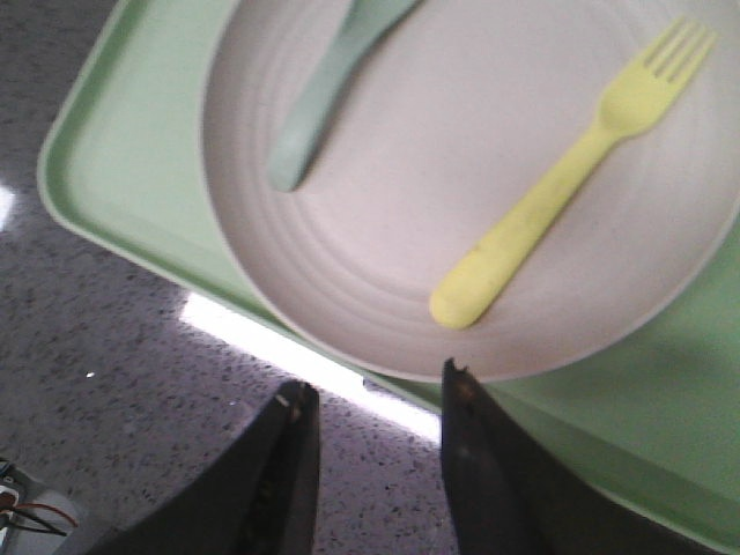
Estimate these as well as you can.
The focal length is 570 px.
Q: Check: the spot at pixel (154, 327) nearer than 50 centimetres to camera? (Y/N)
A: Y
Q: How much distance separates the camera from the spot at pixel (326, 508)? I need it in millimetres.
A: 257 millimetres
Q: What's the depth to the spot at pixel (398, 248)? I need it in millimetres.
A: 258 millimetres
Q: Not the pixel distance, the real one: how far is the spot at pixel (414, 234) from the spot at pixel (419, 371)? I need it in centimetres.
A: 6.5 centimetres
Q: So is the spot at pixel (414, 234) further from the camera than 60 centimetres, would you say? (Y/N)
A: N
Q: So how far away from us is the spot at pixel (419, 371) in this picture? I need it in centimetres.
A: 22.4 centimetres
